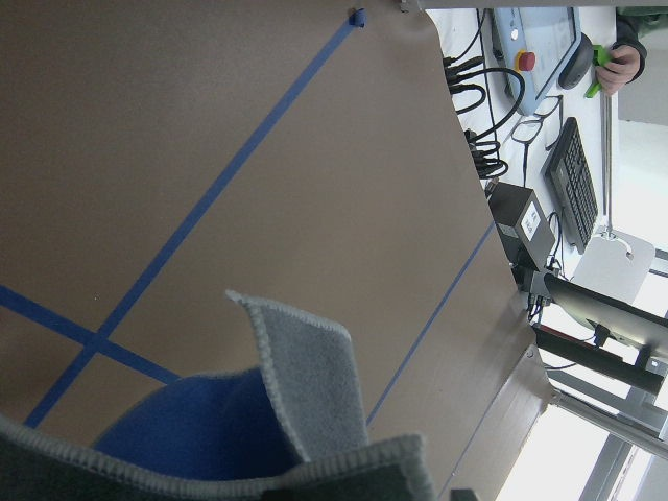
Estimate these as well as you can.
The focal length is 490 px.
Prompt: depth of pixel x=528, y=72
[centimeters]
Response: ~79.7 cm

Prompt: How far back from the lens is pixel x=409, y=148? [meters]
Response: ~0.516 m

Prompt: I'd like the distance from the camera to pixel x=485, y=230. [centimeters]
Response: ~70.9 cm

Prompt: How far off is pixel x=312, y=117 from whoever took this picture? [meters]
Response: ~0.406 m

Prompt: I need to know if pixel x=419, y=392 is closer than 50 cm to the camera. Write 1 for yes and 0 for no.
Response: 0

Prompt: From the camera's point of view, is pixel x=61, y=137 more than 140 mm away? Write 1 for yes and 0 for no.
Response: 1

